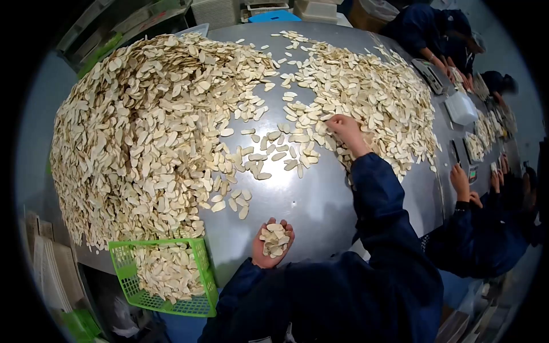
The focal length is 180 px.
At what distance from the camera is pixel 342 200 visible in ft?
1.551

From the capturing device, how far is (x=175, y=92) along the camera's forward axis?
357 mm

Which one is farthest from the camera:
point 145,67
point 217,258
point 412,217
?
point 412,217

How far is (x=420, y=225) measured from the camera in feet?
1.562

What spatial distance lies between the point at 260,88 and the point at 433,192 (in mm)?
754

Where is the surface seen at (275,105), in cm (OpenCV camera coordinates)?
(-2.5, -23.8, 51.0)

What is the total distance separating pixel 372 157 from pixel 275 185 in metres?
0.258

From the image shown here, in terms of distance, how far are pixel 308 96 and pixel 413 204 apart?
521mm

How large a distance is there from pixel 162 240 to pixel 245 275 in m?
0.252

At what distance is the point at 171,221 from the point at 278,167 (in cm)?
32.5

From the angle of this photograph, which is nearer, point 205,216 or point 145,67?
point 145,67

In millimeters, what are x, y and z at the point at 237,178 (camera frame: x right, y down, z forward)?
(-126, -10, 469)

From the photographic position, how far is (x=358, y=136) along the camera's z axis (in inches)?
15.76

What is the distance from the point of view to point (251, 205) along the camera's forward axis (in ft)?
1.506

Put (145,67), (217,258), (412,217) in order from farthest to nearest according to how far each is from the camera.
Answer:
(412,217) > (217,258) > (145,67)

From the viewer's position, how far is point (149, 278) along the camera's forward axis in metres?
0.338

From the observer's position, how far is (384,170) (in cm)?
37.0

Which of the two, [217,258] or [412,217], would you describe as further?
[412,217]

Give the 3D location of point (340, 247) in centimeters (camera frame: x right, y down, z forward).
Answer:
(16.0, 18.4, 45.2)

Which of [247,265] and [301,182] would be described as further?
[301,182]

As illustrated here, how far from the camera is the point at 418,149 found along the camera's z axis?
1.661ft

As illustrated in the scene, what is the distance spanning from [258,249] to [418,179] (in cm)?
59.2

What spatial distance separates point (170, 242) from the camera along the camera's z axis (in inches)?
15.18
